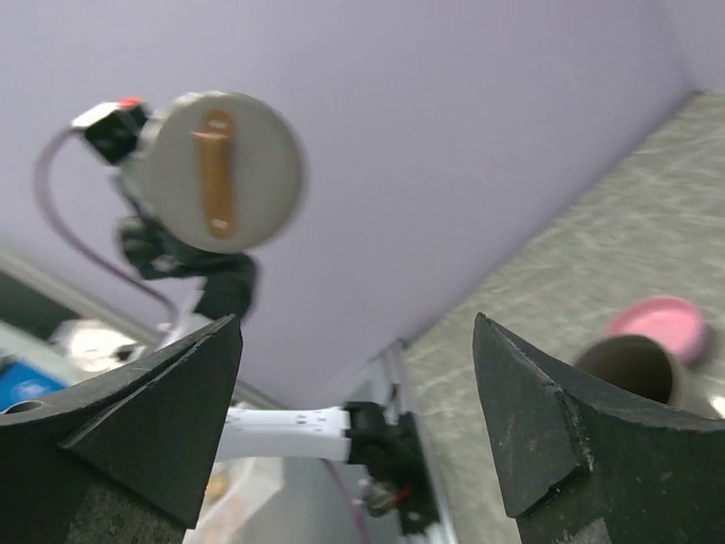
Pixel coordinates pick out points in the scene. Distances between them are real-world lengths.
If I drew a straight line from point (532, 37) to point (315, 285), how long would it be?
Approx. 564 millimetres.
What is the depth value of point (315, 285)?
Approx. 860 millimetres.
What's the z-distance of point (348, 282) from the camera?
Approx. 868 millimetres.
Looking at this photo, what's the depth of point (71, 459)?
Approx. 66 millimetres.
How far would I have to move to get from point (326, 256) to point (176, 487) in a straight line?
Approx. 741 millimetres.
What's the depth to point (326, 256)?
Approx. 837 millimetres.
